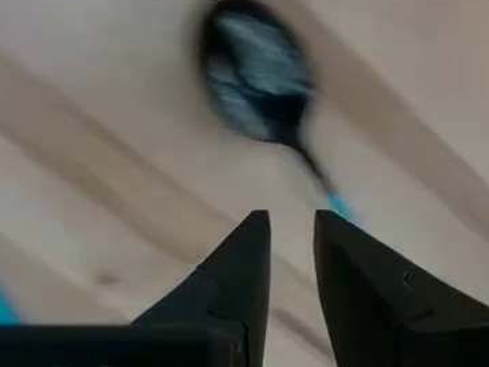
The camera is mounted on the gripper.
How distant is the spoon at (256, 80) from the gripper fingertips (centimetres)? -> 5.8
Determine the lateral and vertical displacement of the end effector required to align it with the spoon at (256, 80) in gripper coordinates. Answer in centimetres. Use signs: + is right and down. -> [-1.1, -2.8]
